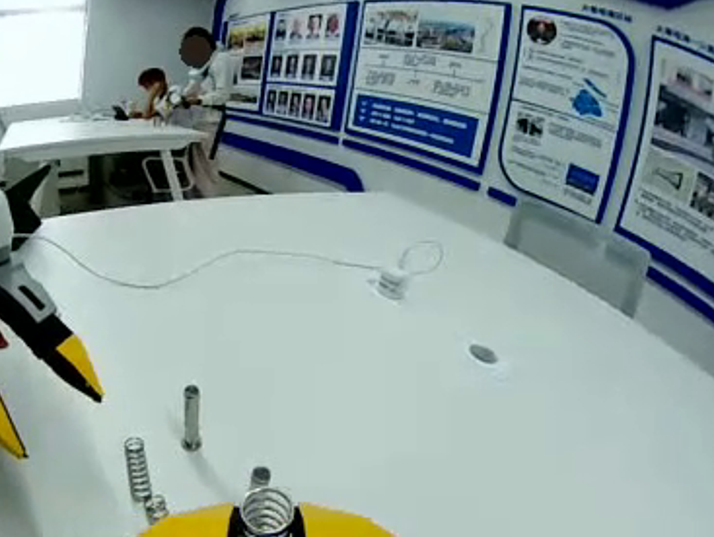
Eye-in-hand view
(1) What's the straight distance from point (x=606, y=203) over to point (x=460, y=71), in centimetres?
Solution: Roughly 113.3 centimetres
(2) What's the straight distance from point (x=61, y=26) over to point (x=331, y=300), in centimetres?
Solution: Roughly 458.1 centimetres
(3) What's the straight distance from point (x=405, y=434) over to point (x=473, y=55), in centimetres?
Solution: Roughly 239.9 centimetres
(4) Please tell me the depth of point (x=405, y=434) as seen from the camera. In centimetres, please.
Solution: Roughly 35.3 centimetres
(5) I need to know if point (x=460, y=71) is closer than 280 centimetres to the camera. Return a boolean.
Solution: True
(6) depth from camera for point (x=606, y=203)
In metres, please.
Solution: Roughly 1.812 metres
